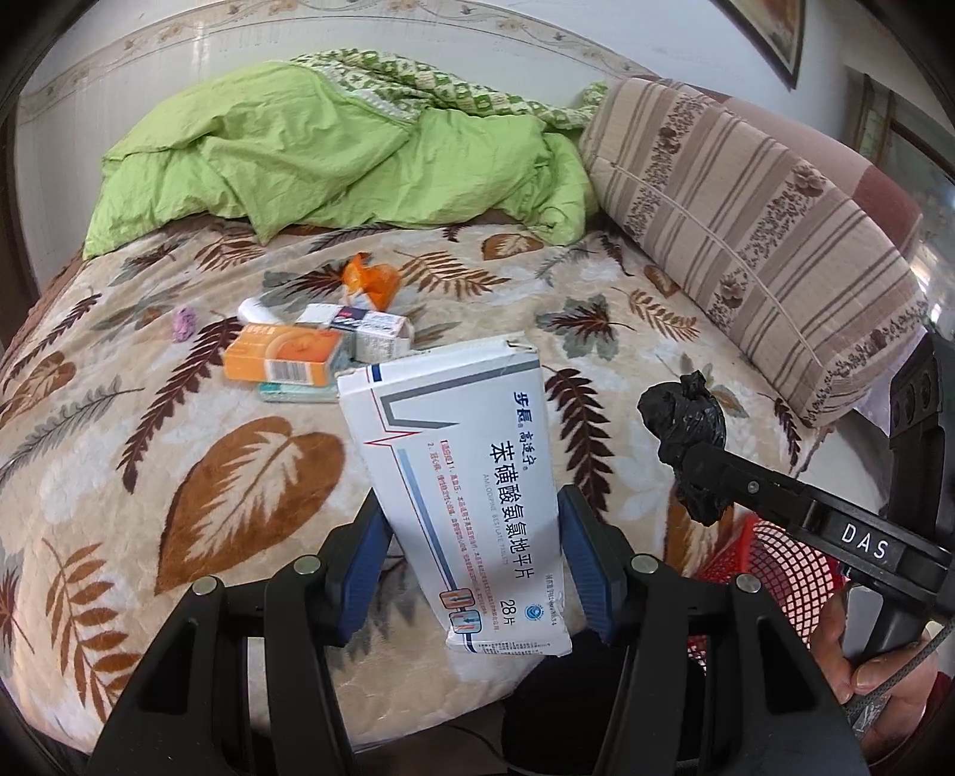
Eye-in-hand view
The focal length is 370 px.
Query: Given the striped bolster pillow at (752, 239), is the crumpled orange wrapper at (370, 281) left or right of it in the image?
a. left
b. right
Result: a
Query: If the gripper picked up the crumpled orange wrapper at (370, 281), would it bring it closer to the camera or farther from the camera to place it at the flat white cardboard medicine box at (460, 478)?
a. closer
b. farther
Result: a
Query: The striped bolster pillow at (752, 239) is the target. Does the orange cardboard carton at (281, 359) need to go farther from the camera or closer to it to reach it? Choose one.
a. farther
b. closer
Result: a
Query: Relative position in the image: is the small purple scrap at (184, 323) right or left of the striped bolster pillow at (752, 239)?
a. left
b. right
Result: a
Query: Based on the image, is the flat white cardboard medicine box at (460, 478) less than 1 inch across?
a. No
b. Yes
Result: a
